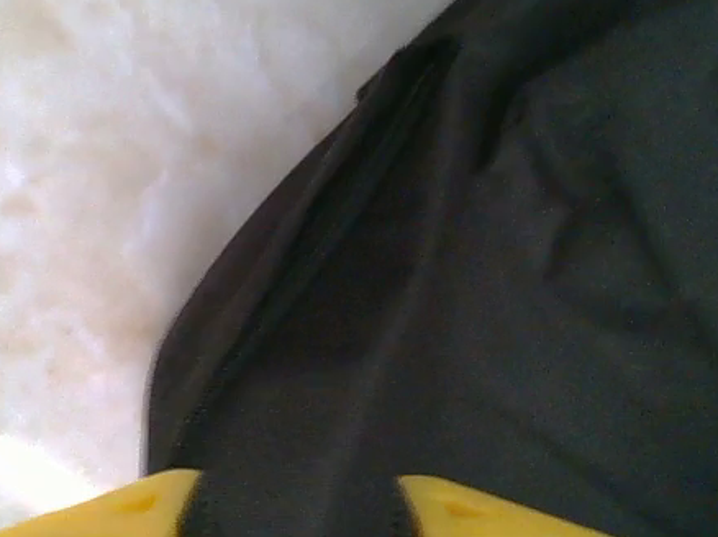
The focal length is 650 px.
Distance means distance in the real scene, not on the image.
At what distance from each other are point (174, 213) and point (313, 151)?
65 millimetres

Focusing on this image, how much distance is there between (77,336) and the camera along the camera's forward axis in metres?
0.26

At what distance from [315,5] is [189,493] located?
0.24 m

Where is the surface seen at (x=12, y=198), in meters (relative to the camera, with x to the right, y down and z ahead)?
(-0.137, -0.028, 0.243)

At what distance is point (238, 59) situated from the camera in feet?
0.87

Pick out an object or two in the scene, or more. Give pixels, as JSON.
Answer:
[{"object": "black backpack", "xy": [569, 249]}]

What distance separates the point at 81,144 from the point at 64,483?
14.3cm

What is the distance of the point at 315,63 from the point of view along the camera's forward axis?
0.902 feet

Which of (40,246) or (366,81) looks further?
(366,81)

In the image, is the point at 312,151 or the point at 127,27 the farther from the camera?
the point at 312,151

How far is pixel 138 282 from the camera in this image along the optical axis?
26.2 cm

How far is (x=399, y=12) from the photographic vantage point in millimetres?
284

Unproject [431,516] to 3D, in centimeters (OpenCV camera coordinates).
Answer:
(0.9, 3.0, 7.9)

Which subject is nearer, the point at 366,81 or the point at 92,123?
the point at 92,123

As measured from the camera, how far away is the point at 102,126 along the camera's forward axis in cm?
25.1

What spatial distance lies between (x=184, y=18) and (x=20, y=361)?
155mm

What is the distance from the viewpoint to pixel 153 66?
254 mm

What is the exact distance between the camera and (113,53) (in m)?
0.25
